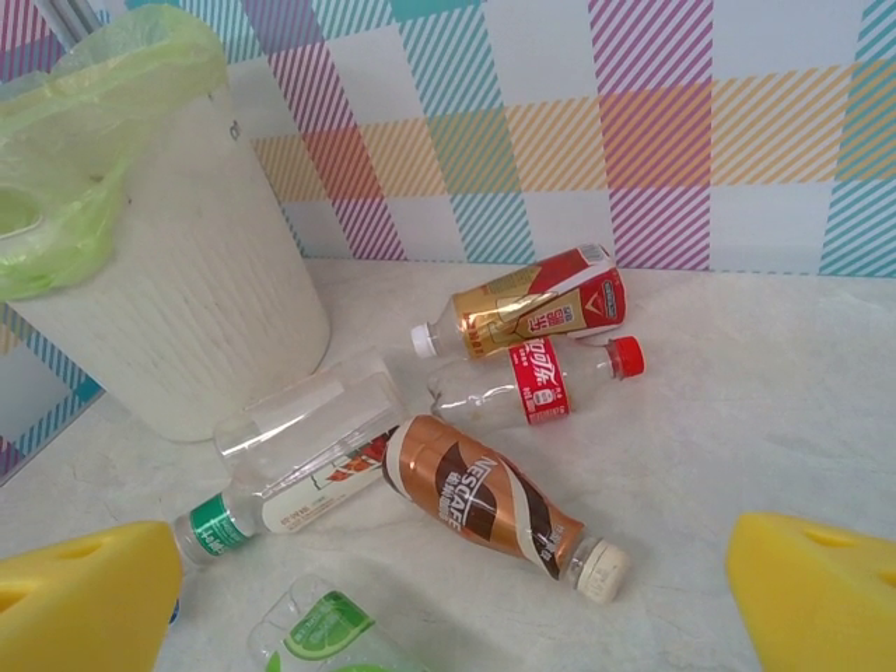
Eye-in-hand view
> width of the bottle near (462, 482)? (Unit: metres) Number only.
0.047
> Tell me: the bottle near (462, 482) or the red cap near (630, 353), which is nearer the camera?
bottle
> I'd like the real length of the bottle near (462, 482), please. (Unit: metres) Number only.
0.163
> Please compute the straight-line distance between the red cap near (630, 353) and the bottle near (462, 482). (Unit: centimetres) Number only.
15.9
